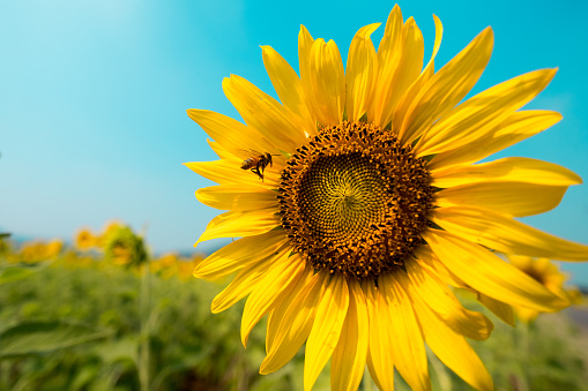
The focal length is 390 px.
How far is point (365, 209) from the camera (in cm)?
23.5
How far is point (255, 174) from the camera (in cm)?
24.7
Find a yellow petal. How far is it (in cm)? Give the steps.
Location: (506, 173)
Endpoints: (431, 174), (577, 174)
Apparent size = 577 − 431 = 146 px
Real size ≈ 6.8 cm
Depth = focal length × real size / apparent size = 390 × 6.8 / 146 = 18.2 cm
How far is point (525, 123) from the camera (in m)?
0.18
